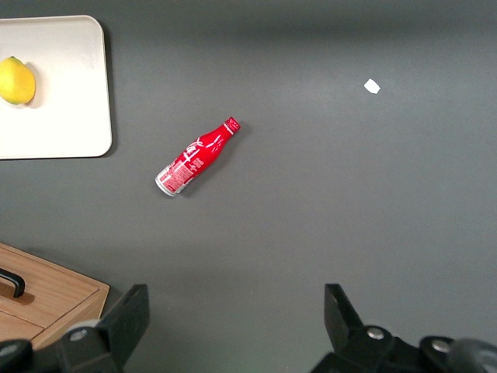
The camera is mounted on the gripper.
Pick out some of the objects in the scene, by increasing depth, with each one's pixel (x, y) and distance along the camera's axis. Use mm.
1. wooden box: [55, 298]; 523 mm
2. red soda bottle: [200, 154]; 546 mm
3. yellow lemon: [17, 82]; 552 mm
4. small white paper piece: [370, 85]; 567 mm
5. white tray: [67, 115]; 593 mm

